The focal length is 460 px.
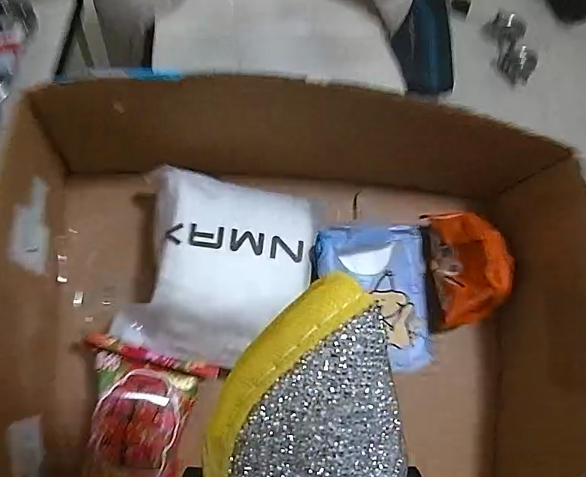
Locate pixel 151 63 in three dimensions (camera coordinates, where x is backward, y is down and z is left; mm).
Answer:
(-669, -283, 214)

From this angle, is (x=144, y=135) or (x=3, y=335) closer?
(x=3, y=335)

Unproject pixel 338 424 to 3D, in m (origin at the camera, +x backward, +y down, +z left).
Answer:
(-0.087, 0.037, -0.009)

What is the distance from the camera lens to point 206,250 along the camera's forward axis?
24.0 centimetres

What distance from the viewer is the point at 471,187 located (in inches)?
12.96

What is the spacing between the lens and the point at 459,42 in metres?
1.359

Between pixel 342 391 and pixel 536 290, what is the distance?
262 millimetres

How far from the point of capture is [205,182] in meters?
0.256

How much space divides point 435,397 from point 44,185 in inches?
11.45

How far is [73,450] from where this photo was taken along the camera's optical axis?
0.241 meters

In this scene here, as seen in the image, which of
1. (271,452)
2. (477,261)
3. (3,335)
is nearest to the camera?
(271,452)

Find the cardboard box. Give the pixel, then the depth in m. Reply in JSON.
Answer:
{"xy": [295, 124], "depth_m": 0.258}

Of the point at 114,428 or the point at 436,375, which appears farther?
the point at 436,375

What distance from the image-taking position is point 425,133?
10.41 inches

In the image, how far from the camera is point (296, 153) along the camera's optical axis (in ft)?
0.940

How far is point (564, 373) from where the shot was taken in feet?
0.843

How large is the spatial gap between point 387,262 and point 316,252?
0.048 meters

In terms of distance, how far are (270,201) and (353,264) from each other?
63mm
